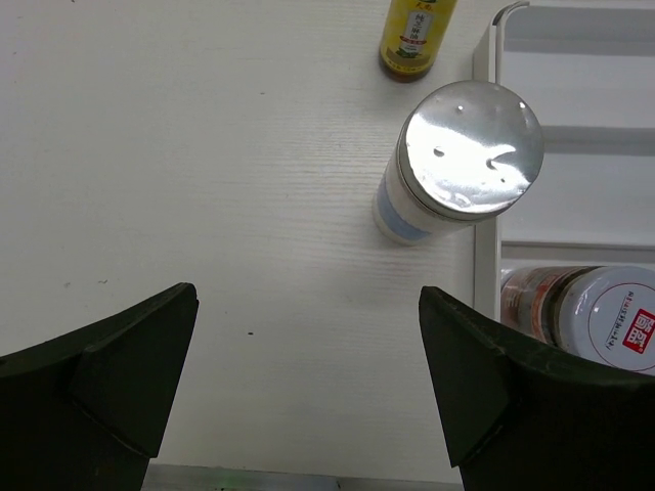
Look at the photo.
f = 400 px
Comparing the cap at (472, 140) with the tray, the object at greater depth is the tray.
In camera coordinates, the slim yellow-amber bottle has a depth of 248 mm.
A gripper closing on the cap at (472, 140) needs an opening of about 58 mm.
